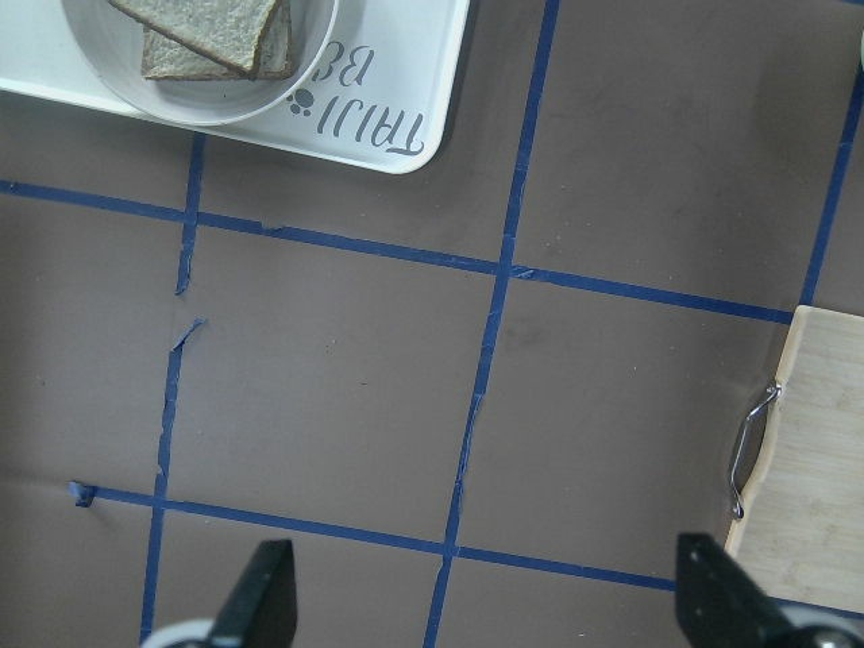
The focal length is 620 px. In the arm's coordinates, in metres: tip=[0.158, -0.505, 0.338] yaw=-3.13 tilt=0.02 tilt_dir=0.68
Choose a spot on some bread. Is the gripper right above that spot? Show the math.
Bread: pixel (223, 30)
Going straight down, the gripper lands at: (458, 352)
Gap right in the picture ≈ -0.157 m
Gap up in the picture ≈ 0.231 m
Picture right, in the arm's axes = (cos(yaw), sin(yaw)) = (cos(-3.13), sin(-3.13)) = (-1.000, -0.012)
Picture up, in the arm's axes = (-sin(yaw), cos(yaw)) = (0.012, -1.000)
Move = gap right · picture right + gap up · picture up = -0.157 · (-1.000, -0.012) + 0.231 · (0.012, -1.000) = (0.160, -0.229) m
Goal = tip + move = (0.158, -0.505) + (0.160, -0.229) = (0.318, -0.734) m
Length of the move = √(0.160² + (-0.229)²) = 0.279 m
Lined up (within 0.02 m)? 0.279 ≥ 0.02, so no
